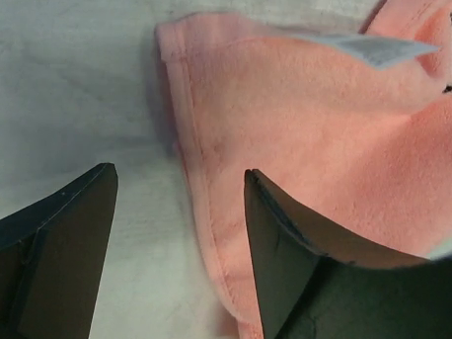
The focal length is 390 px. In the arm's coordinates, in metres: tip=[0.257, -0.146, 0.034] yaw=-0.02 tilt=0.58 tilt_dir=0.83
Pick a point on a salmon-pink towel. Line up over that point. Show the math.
Salmon-pink towel: at (322, 146)
Where the gripper would land: (161, 151)
Gap right in the image ≈ 0.080 m
Gap up in the image ≈ -0.009 m
Image right, in the arm's axes = (cos(yaw), sin(yaw)) = (cos(-0.02), sin(-0.02)) = (1.000, -0.020)
Image up, in the arm's axes = (-sin(yaw), cos(yaw)) = (0.020, 1.000)
Move = gap right × image right + gap up × image up = 0.080 × (1.000, -0.020) + (-0.009) × (0.020, 1.000) = (0.080, -0.011) m
Goal = tip + move = (0.257, -0.146) + (0.080, -0.011) = (0.337, -0.157) m
Distance to move = √(0.080² + (-0.011)²) = 0.081 m
Already lined up (within 0.02 m)? 0.081 ≥ 0.02, so no
